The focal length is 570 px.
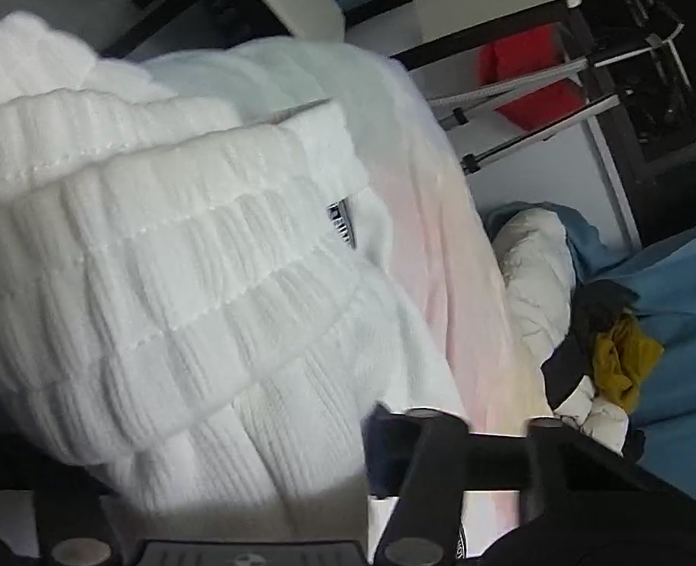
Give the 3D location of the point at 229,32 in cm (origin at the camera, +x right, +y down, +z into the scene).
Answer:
(-36.0, -80.2, 167.1)

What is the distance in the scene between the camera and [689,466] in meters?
1.712

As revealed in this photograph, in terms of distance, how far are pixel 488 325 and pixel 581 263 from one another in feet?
3.672

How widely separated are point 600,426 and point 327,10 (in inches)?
49.07

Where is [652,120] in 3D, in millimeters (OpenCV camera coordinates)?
(1052, -517, 1672)

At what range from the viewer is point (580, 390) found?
4.355ft

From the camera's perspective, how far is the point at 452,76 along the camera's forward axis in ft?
5.234

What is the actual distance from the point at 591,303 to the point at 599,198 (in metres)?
0.398

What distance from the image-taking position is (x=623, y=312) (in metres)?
1.515

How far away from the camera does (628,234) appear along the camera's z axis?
166.1 centimetres

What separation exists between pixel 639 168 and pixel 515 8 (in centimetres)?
83.1

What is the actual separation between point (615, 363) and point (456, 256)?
106.8 cm

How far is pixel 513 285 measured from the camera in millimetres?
1289

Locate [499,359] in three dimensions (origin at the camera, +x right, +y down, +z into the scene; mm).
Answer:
(157, 78, 569)

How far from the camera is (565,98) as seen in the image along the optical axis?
58.14 inches

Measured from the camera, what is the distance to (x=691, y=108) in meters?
1.604

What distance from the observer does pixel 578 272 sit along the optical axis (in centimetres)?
153.5
